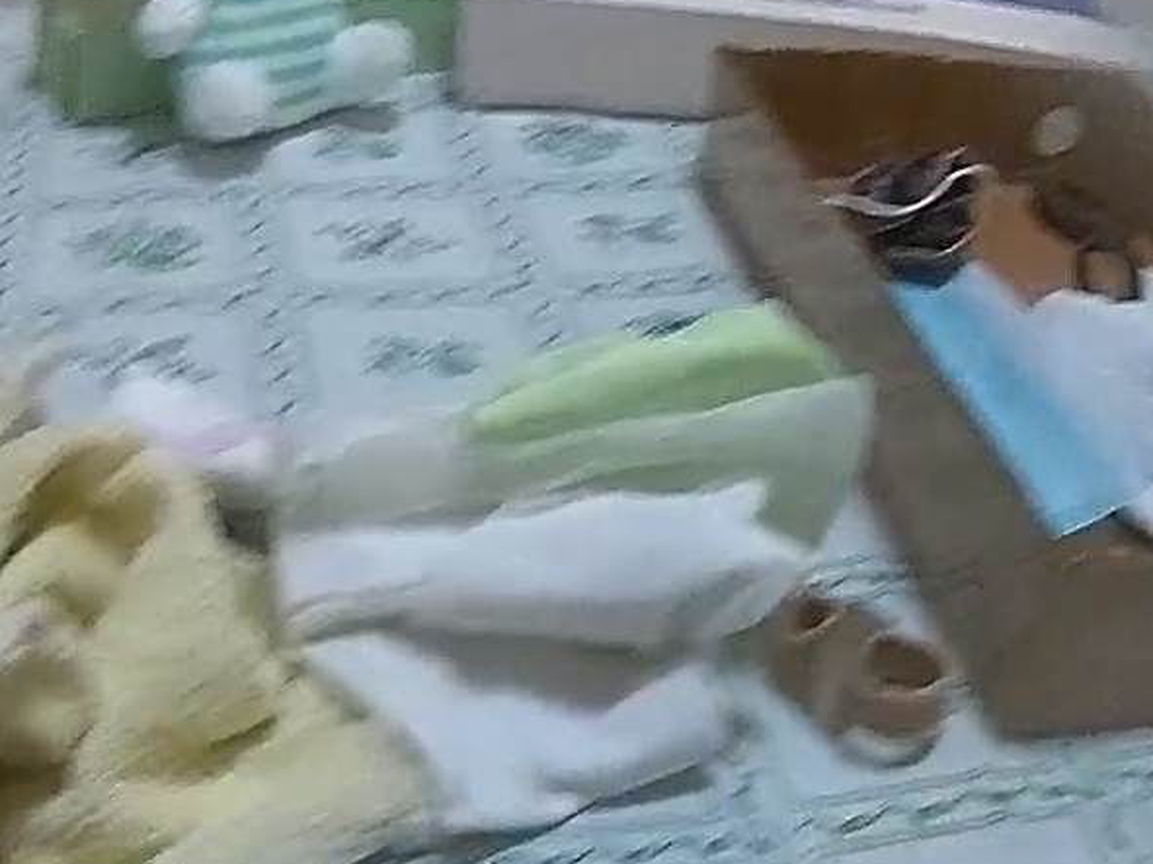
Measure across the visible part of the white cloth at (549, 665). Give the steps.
True size ≈ 7.6 cm
Edge pixels: (530, 505), (568, 813)
Size in pixels = √((568 - 530)² + (813 - 505)²) = 310 px
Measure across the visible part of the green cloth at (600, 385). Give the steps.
True size ≈ 9.0 cm
Edge pixels: (468, 414), (813, 339)
Size in pixels = √((813 - 468)² + (414 - 339)²) = 353 px
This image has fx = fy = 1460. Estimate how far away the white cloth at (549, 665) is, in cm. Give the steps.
Distance = focal length × true size / size in pixels = 1460 × 7.6 / 310 = 35.8 cm
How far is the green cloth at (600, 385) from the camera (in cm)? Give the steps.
Distance = focal length × true size / size in pixels = 1460 × 9.0 / 353 = 37.2 cm
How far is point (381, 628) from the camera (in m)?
0.36
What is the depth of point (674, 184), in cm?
62.3
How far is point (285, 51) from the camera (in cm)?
60.9
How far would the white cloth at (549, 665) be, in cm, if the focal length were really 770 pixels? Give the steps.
Distance = focal length × true size / size in pixels = 770 × 7.6 / 310 = 18.9 cm
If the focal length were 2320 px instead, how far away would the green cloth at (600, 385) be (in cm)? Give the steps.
Distance = focal length × true size / size in pixels = 2320 × 9.0 / 353 = 59.2 cm
